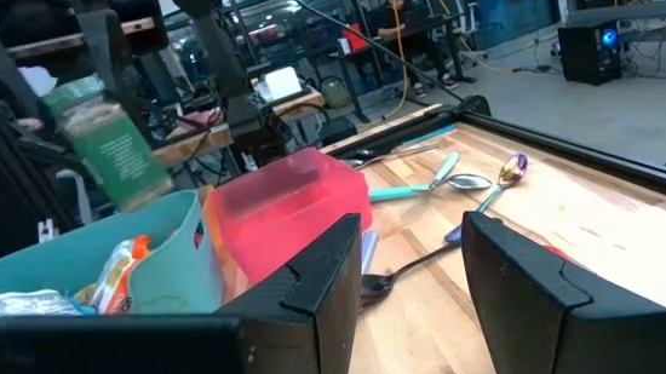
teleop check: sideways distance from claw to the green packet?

Left: 22.5 cm.

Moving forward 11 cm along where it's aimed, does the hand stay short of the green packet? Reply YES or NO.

YES.

